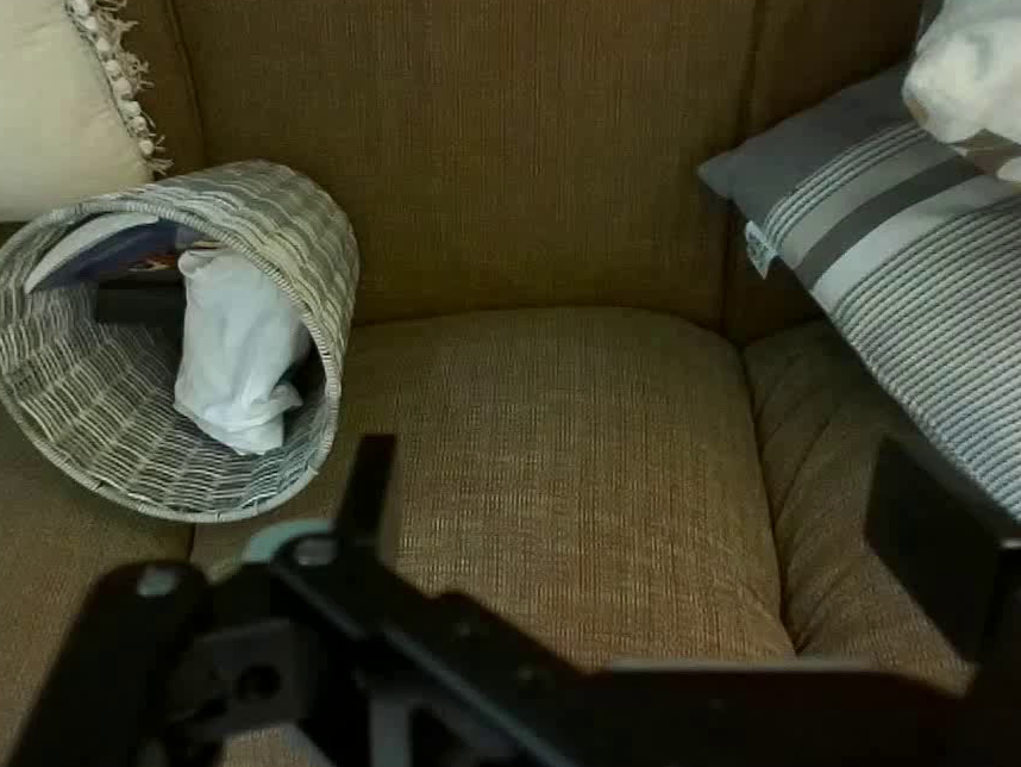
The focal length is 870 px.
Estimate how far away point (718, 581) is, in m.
0.676
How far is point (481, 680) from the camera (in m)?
0.085
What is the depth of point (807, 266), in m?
0.769
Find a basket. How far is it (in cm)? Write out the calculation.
Pixel: (82, 373)
Edge pixels: (141, 187), (224, 521)
Apparent size = √((224 − 141)² + (521 − 187)²) = 344 px
Real size ≈ 28.4 cm
Depth = focal length × real size / apparent size = 870 × 28.4 / 344 = 71.8 cm
